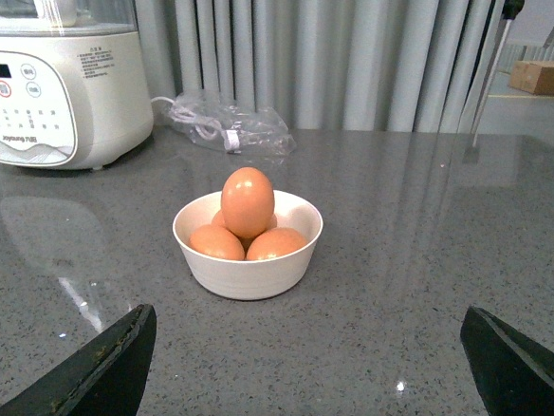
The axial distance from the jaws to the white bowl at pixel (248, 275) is 14.2 cm.
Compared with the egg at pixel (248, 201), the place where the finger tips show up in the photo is lower.
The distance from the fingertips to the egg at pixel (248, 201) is 19.1 cm.
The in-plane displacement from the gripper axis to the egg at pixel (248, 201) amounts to 2.7 cm to the left and 5.3 cm down.
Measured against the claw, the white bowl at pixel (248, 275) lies left.
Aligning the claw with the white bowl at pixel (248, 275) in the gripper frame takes 2.5 cm to the left and 9.2 cm down.
